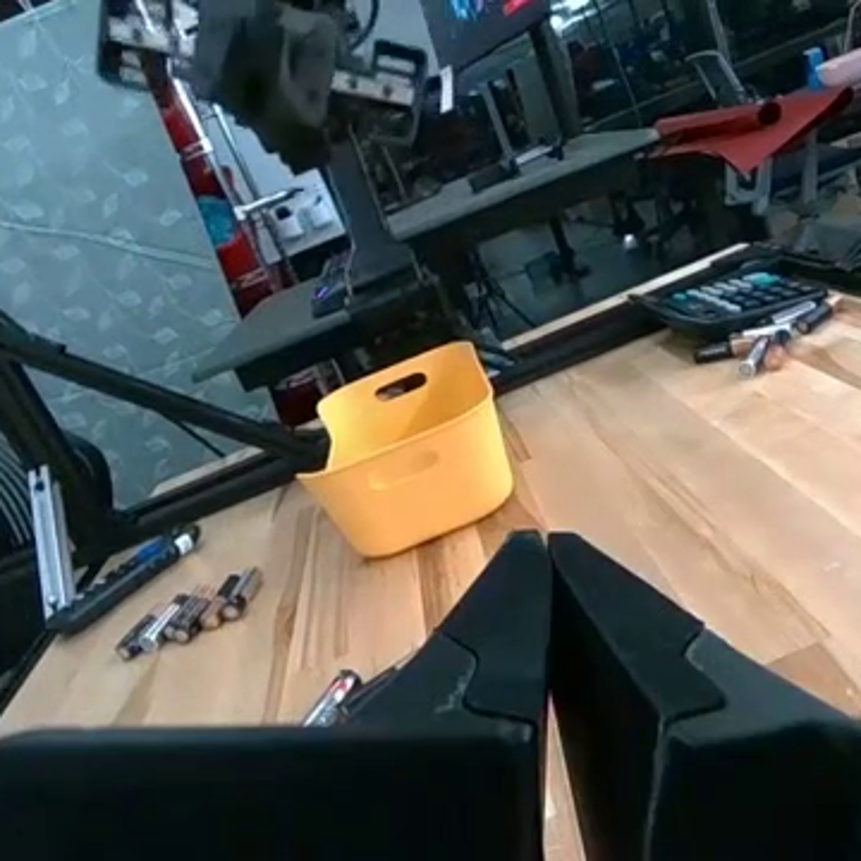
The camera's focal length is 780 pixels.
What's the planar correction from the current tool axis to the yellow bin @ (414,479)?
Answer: It's 5.6 centimetres to the left and 15.3 centimetres down.
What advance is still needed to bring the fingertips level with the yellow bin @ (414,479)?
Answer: Roughly 37.1 centimetres.
